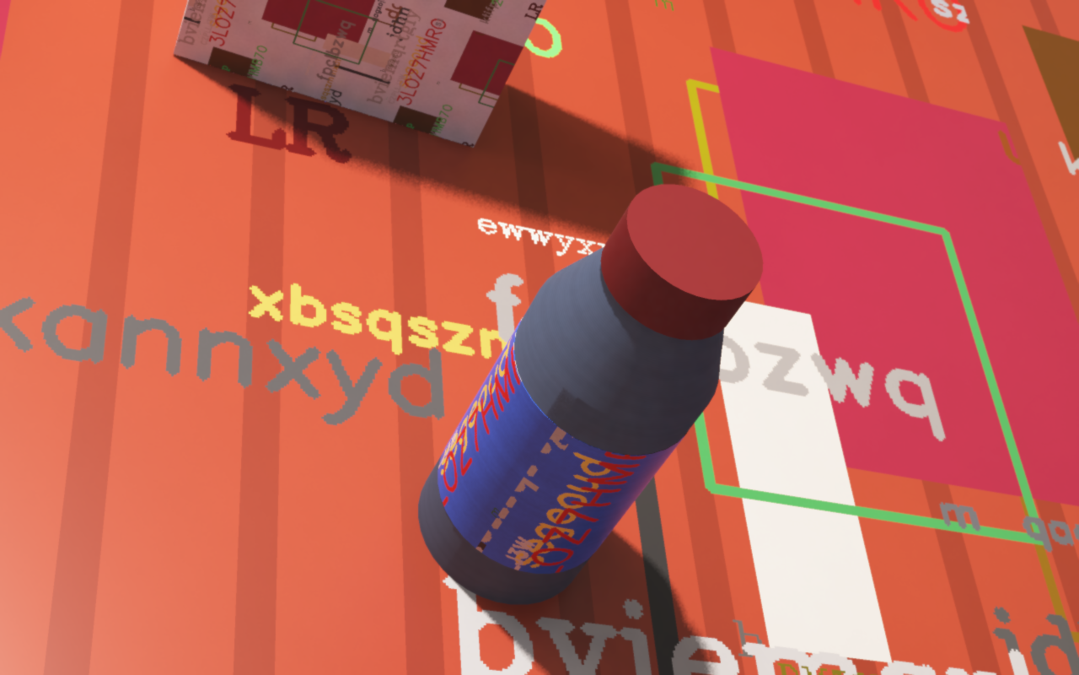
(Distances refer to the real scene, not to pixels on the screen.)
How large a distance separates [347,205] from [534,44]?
107 millimetres

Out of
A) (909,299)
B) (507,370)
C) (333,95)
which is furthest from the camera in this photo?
(909,299)

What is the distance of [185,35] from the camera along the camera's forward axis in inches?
18.08

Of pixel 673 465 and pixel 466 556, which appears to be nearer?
pixel 466 556

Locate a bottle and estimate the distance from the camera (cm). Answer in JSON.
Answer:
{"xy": [589, 397], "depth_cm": 33.8}

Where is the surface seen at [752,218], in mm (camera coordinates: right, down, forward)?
(66, -37, 517)

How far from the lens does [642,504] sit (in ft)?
1.408

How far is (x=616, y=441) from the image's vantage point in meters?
0.345

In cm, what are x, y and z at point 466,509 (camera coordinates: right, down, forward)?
(-1.7, 3.9, 37.8)

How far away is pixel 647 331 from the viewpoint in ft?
1.085

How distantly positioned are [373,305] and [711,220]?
128 millimetres

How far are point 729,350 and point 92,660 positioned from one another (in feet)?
0.681

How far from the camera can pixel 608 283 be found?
33.1 cm

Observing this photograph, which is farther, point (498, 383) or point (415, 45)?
point (415, 45)

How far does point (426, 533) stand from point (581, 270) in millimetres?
88

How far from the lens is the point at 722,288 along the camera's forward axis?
0.324m

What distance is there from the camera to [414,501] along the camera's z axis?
40.2 centimetres

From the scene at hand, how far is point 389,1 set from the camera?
1.470 feet
